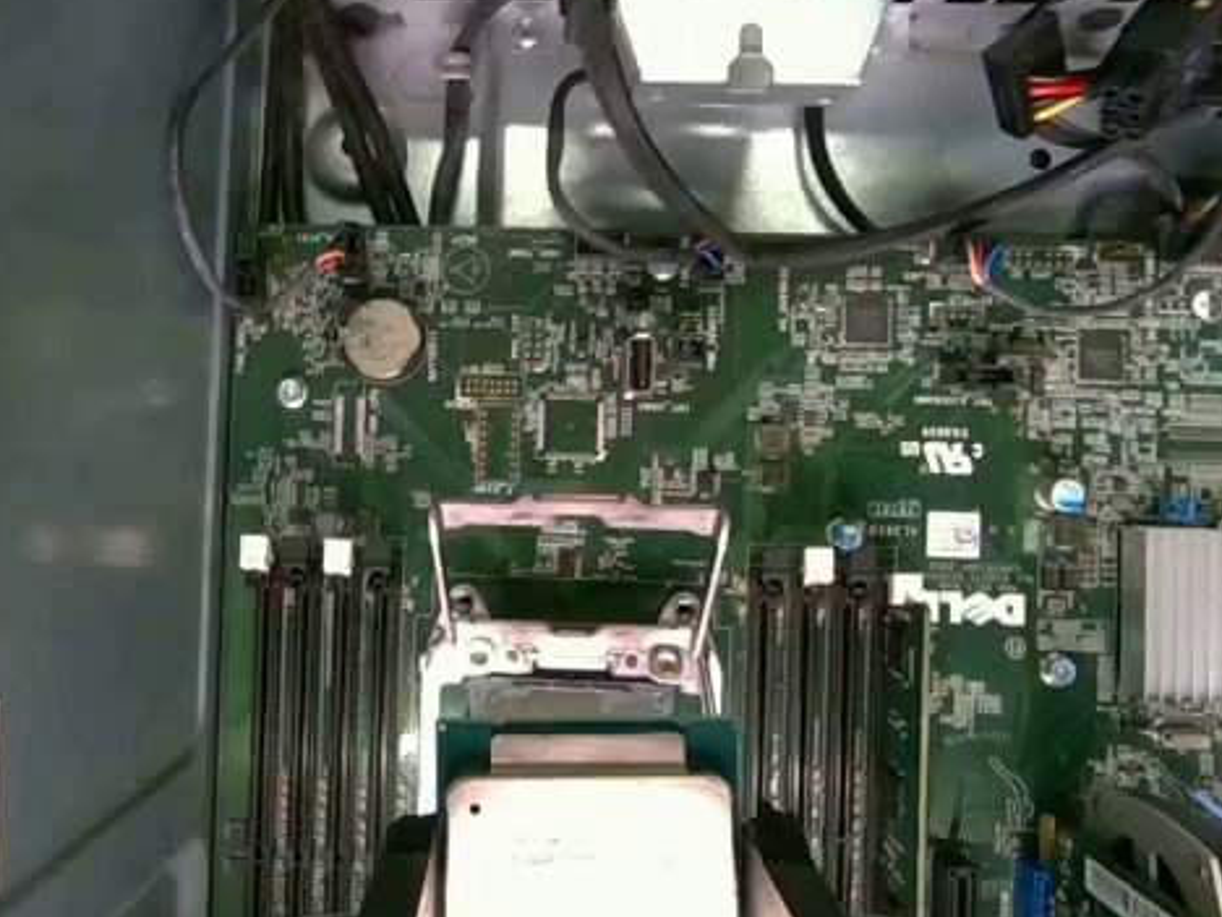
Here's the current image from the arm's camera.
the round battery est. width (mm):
23
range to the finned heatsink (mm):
243
